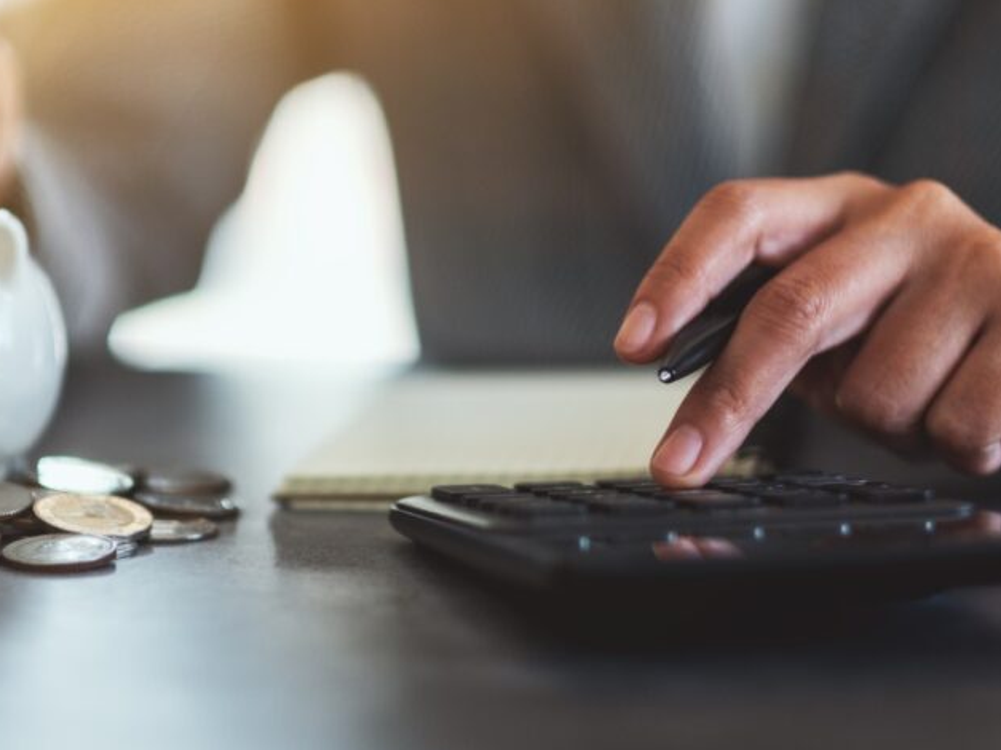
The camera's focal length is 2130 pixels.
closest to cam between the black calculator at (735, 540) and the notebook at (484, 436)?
The nearer one is the black calculator.
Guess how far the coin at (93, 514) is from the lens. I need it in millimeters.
Depth: 506 millimeters.
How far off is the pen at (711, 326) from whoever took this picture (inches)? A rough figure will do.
Roughly 21 inches from the viewpoint.
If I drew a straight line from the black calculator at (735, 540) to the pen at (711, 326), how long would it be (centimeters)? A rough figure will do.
11 centimeters
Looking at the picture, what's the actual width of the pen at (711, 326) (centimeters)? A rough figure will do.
Looks like 1 centimeter.
